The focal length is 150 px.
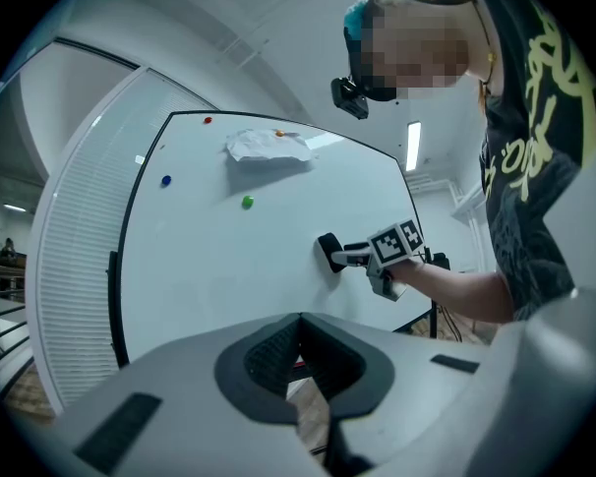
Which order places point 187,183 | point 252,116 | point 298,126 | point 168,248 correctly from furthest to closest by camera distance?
point 298,126 → point 252,116 → point 187,183 → point 168,248

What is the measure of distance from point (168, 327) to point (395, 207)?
913 millimetres

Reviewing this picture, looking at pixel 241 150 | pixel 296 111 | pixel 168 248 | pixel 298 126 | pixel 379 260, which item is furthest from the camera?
pixel 296 111

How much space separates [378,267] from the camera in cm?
28.3

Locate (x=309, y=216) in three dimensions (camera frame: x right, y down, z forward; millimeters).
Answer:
(34, -66, 450)

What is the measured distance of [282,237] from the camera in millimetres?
406

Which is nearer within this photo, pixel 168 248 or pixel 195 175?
pixel 168 248

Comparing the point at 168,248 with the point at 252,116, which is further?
the point at 252,116

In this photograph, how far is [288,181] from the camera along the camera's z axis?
18.05 inches

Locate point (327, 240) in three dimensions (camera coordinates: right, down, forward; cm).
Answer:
(8.2, 0.5, 41.8)

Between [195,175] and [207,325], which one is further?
[195,175]

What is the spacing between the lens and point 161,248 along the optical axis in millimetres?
294

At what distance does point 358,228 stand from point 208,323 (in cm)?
53.0

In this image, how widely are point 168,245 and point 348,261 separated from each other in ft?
1.467

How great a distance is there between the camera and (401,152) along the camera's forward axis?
87.91 inches

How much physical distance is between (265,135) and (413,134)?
6.700 feet

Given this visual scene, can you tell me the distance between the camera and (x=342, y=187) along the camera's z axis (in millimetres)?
530

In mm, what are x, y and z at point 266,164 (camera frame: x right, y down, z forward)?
(-103, -238, 447)

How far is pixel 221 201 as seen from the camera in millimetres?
374

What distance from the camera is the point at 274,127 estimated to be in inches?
19.86

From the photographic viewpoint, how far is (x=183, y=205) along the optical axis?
0.336 metres

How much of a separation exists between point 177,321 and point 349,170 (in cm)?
75.5

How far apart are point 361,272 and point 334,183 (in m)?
0.330
